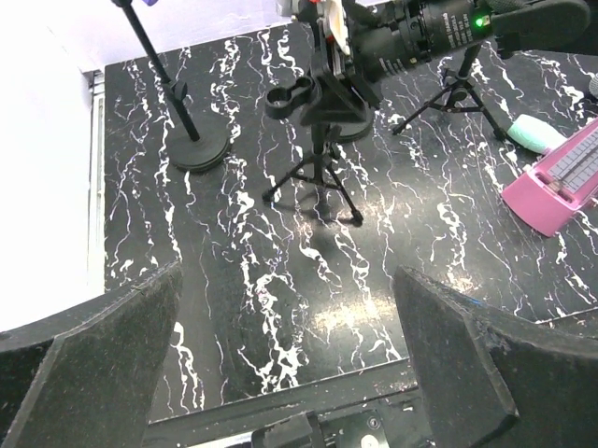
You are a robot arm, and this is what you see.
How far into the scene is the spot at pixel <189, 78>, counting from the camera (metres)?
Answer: 0.735
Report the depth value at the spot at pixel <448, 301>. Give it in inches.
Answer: 3.9
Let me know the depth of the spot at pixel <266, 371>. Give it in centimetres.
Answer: 48.2
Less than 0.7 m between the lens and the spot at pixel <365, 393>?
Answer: yes
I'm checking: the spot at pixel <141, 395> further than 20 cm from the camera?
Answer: no
